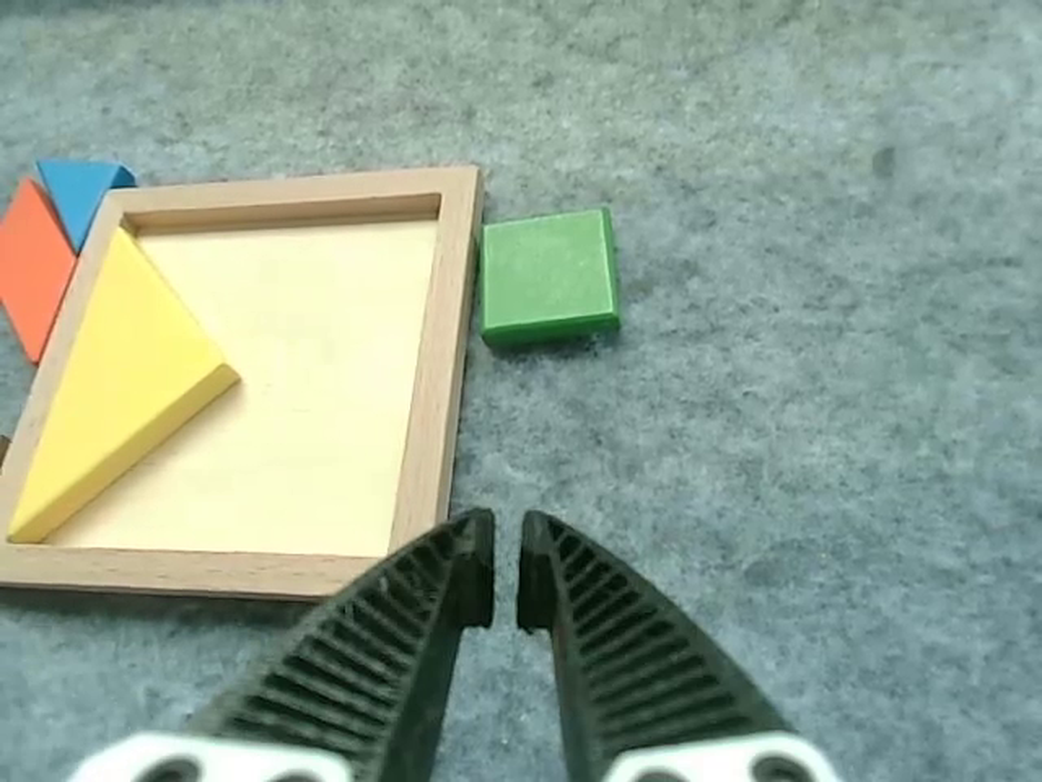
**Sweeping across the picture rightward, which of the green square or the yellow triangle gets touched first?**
the yellow triangle

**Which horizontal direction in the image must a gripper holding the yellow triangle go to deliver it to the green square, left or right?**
right

